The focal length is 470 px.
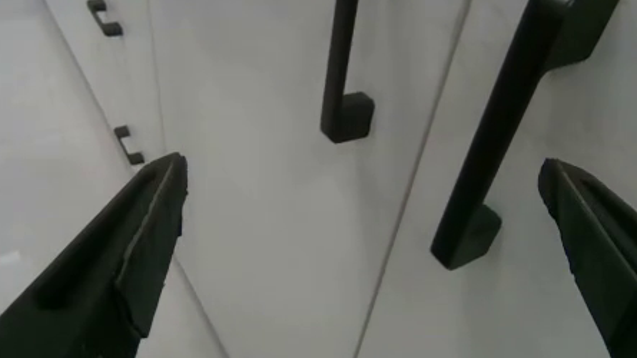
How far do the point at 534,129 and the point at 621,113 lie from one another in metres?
0.029

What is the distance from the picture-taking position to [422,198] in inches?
7.80

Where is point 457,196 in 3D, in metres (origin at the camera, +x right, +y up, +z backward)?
(0.045, -0.006, -0.151)

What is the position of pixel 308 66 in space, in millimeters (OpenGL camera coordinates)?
(-5, 58, -242)

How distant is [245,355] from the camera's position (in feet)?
1.711

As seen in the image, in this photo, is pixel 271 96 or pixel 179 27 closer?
pixel 271 96

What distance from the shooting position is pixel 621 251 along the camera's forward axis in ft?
0.295

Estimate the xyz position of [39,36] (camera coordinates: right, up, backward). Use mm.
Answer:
(-866, 443, -1463)

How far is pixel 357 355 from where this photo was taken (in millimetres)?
288

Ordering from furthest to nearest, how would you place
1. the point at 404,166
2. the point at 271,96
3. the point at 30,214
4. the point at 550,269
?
the point at 30,214
the point at 271,96
the point at 404,166
the point at 550,269

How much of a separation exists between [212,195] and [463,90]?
33.2 cm

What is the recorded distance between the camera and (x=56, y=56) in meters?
1.379

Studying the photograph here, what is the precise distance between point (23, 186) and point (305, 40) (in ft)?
3.161

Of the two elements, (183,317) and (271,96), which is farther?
(183,317)

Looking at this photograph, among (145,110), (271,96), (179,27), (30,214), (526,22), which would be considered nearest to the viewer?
(526,22)

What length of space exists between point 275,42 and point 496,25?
0.472ft

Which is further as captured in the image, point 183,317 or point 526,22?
point 183,317

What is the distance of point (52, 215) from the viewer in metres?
0.928

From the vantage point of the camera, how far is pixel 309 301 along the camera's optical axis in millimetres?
329

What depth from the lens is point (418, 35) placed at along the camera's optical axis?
17.4 cm

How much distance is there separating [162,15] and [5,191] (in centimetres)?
75.6

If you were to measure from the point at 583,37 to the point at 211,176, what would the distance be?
365mm

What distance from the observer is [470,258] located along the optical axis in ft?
0.561
